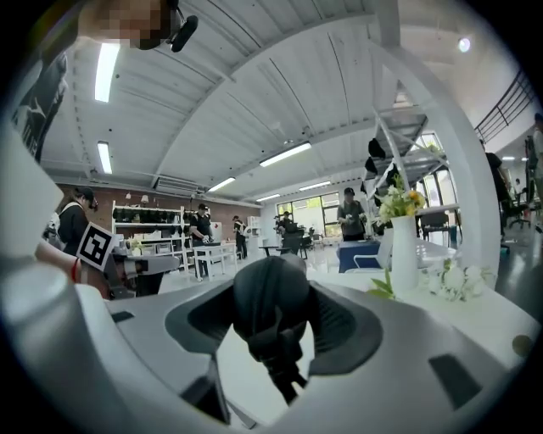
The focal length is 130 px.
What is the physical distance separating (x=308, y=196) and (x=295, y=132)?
9.937 ft

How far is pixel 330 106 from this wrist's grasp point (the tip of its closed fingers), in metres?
2.733

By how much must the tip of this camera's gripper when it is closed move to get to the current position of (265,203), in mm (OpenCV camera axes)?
(-299, -699, 5363)

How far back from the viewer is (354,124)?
202.6cm

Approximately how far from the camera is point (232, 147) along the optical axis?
2670mm

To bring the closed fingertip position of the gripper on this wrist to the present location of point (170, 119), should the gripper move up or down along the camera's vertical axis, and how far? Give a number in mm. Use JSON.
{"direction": "up", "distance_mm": 1746}

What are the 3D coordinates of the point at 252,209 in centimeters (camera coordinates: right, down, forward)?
(-98.3, -38.9, 601.4)

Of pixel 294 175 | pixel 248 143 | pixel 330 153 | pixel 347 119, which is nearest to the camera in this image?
pixel 347 119

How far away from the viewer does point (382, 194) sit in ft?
4.795

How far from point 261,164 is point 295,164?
1413 mm

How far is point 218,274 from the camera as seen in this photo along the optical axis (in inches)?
121.68

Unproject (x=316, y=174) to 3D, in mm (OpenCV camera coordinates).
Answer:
(1551, -1583, 4347)

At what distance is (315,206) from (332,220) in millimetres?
903

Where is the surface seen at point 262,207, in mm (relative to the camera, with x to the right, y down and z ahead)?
(-457, -468, 5536)

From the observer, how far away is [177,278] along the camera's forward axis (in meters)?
2.663

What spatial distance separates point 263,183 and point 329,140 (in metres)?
3.155

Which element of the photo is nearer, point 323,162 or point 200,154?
point 200,154

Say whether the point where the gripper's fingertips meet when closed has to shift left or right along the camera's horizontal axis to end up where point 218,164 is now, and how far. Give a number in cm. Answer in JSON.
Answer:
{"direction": "left", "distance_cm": 150.4}

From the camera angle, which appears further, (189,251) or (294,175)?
(294,175)

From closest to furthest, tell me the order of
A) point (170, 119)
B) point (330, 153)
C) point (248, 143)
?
point (170, 119), point (248, 143), point (330, 153)

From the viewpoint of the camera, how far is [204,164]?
3100 mm

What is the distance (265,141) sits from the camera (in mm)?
2620

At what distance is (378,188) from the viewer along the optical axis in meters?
1.401

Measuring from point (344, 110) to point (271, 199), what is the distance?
4.081m

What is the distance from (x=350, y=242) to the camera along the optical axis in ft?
6.542

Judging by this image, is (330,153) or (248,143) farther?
(330,153)

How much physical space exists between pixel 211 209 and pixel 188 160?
7.899 ft
